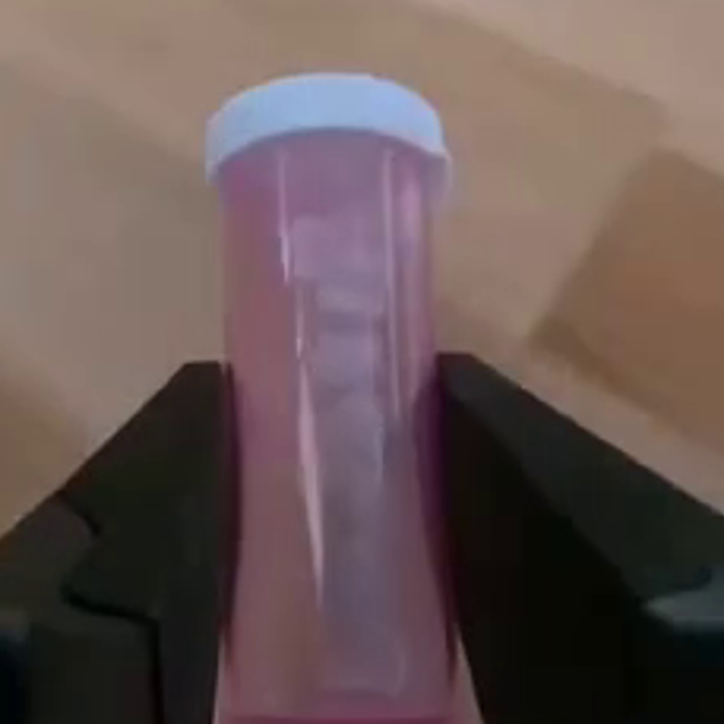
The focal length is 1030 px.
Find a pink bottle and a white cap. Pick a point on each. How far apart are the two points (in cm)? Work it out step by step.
Pink bottle: pixel (327, 159), depth ≈ 10.4 cm
White cap: pixel (298, 102), depth ≈ 10.5 cm
Offset in the image plane ≈ 0.6 cm
Depth offset = 10.5 - 10.4 = 0.1 cm
Straight-line distance = √(offset in the image plane² + depth offset²) = √(0.6² + 0.1²) = 0.6 cm
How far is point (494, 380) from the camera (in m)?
0.097
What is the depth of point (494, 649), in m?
0.082
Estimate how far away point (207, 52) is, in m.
0.173
